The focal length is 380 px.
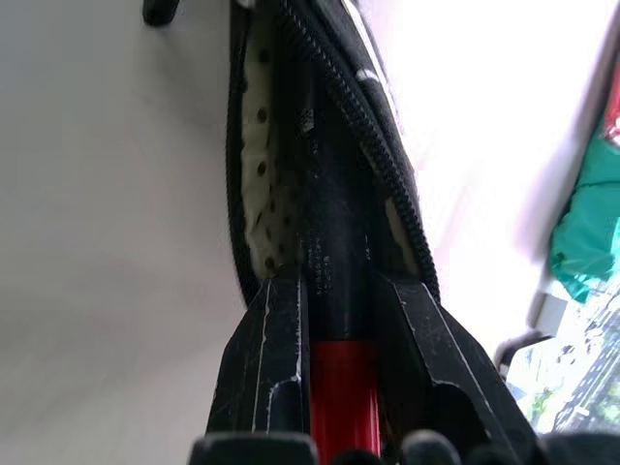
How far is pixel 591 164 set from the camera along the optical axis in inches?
14.91

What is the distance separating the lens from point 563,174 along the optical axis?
39.6 cm

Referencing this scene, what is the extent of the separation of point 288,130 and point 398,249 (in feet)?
0.14

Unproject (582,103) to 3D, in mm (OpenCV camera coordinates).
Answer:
(277, -129, 376)

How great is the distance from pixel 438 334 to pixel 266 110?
0.230 ft

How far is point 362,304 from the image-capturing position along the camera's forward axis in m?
0.09

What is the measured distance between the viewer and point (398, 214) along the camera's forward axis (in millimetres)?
90

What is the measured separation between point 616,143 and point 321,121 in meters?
0.41

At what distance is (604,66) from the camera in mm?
380

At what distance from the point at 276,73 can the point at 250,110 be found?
12 millimetres

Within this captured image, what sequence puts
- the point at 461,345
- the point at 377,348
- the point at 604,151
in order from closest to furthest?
the point at 461,345 → the point at 377,348 → the point at 604,151

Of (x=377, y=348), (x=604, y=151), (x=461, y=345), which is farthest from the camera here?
(x=604, y=151)

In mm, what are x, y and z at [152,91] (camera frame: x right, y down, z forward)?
(-55, -51, 137)

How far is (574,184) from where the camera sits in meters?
0.42

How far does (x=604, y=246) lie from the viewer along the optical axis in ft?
1.21

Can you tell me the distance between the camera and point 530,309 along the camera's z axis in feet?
1.45

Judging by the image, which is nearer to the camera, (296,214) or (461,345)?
(461,345)

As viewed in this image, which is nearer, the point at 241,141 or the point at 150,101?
the point at 241,141

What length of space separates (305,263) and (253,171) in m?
0.03

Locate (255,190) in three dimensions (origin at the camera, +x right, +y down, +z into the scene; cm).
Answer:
(-1.4, -1.2, 10.5)

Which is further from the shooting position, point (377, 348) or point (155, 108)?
point (155, 108)

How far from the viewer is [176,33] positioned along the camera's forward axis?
0.449ft

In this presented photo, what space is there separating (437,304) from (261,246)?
0.05 m
